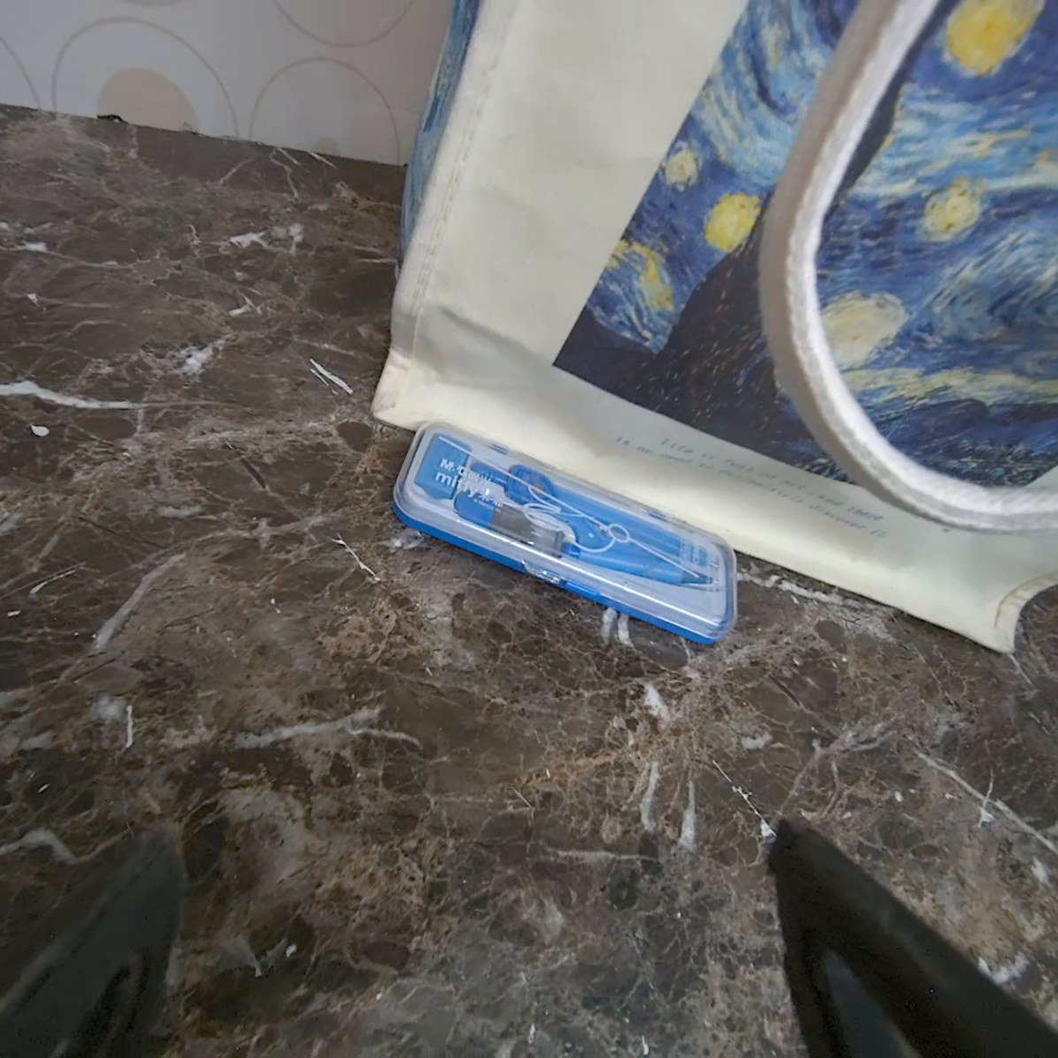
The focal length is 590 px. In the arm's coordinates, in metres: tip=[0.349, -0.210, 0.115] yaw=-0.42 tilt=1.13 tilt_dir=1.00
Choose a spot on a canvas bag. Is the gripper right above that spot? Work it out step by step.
Canvas bag: pixel (1054, 306)
Going straight down, the gripper lands at: (370, 924)
Gap right in the picture ≈ 0.163 m
Gap up in the picture ≈ 0.136 m
Picture right, in the arm's axes = (cos(yaw), sin(yaw)) = (cos(-0.42), sin(-0.42)) = (0.913, -0.408)
Picture up, in the arm's axes = (-sin(yaw), cos(yaw)) = (0.408, 0.913)
Move = gap right * picture right + gap up * picture up = 0.163 * (0.913, -0.408) + 0.136 * (0.408, 0.913) = (0.204, 0.058) m
Goal = tip + move = (0.349, -0.210) + (0.204, 0.058) = (0.553, -0.152) m
Length of the move = sqrt(0.204^2 + 0.058^2) = 0.212 m
Lined up (within 0.02 m)? 0.212 >= 0.02, so no
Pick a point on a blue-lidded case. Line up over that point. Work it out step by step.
Blue-lidded case: pixel (477, 494)
Going straight down, the gripper lands at: (370, 924)
Gap right in the picture ≈ 0.028 m
Gap up in the picture ≈ 0.146 m
Picture right, in the arm's axes = (cos(yaw), sin(yaw)) = (cos(-0.42), sin(-0.42)) = (0.913, -0.408)
Picture up, in the arm's axes = (-sin(yaw), cos(yaw)) = (0.408, 0.913)
Move = gap right * picture right + gap up * picture up = 0.028 * (0.913, -0.408) + 0.146 * (0.408, 0.913) = (0.085, 0.122) m
Goal = tip + move = (0.349, -0.210) + (0.085, 0.122) = (0.434, -0.088) m
Length of the move = sqrt(0.085^2 + 0.122^2) = 0.149 m
Already lined up (within 0.02 m)? 0.149 >= 0.02, so no
